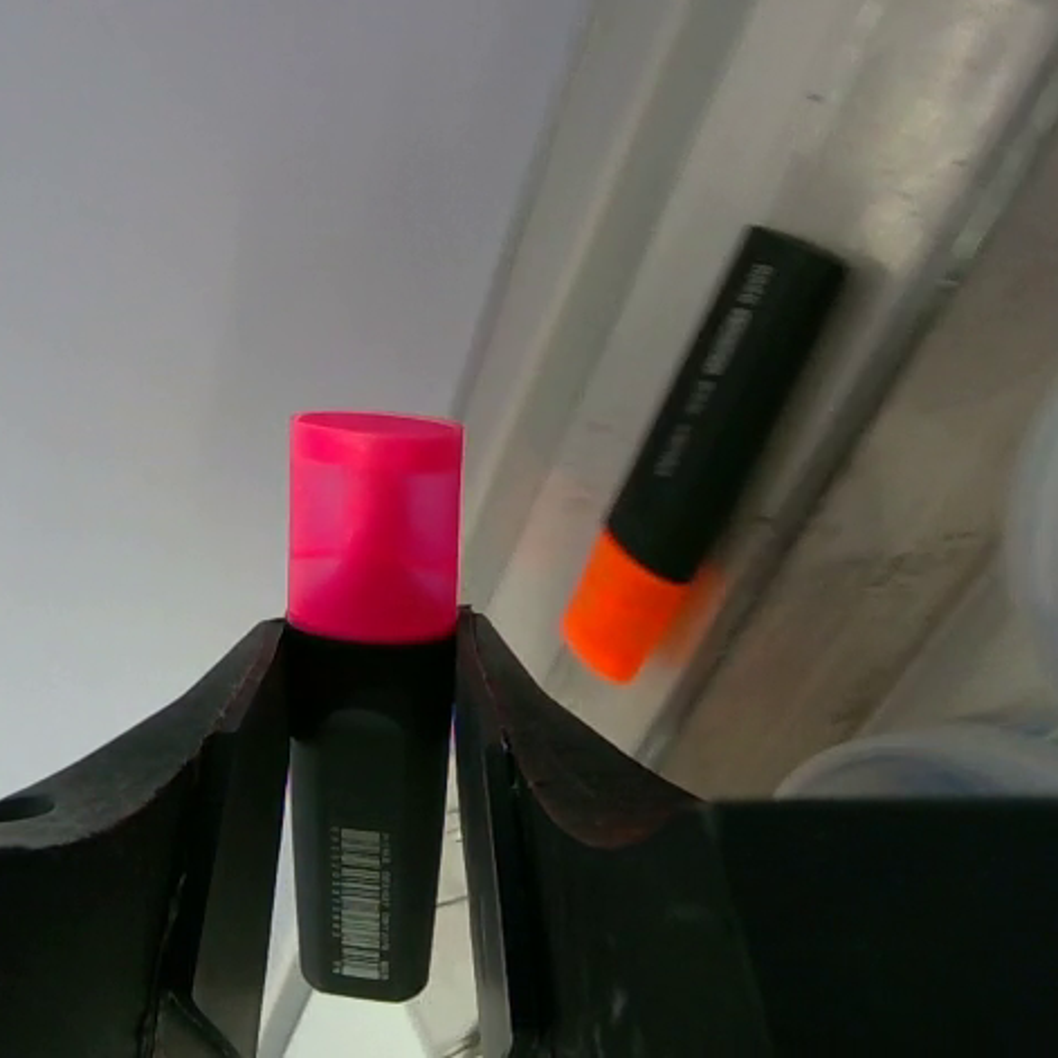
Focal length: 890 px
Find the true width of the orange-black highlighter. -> 0.022 metres
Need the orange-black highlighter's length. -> 0.103 metres
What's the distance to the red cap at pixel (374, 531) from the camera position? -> 0.128 metres
